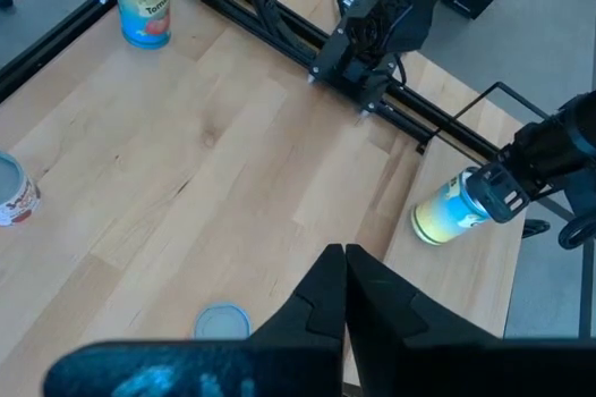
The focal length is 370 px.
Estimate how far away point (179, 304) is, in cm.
42.6
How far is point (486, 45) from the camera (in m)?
2.315
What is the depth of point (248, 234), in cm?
48.2
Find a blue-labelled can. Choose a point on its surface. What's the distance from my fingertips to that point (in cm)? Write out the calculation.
Where the fingertips would meet: pixel (339, 264), depth ≈ 10.9 cm
Blue-labelled can: pixel (449, 213), depth ≈ 45.4 cm
Ahead = object depth − fingertip depth = 45.4 − 10.9 = 34.5 cm
Right of the fingertips ≈ 16.9 cm
Down from the fingertips ≈ -0.3 cm
Straight-line distance = √(ahead² + right² + down²) = √(34.5² + 16.9² + (-0.3)²) = 38.4 cm
